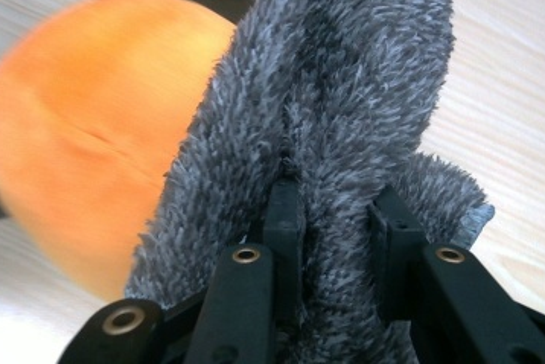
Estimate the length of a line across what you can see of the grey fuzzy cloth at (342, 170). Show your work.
Physical size ≈ 9.1 cm
Edge pixels: (198, 109), (480, 230)
Apparent size = √((480 - 198)² + (230 - 109)²) = 307 px
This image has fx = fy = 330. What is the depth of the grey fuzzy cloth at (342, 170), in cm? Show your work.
Distance from the camera = focal length × physical size / apparent size = 330 × 9.1 / 307 = 9.8 cm
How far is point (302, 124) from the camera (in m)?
0.09
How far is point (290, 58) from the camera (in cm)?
9.0
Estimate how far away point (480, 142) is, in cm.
25.3
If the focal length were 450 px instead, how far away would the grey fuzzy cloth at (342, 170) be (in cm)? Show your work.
Distance from the camera = focal length × physical size / apparent size = 450 × 9.1 / 307 = 13.3 cm
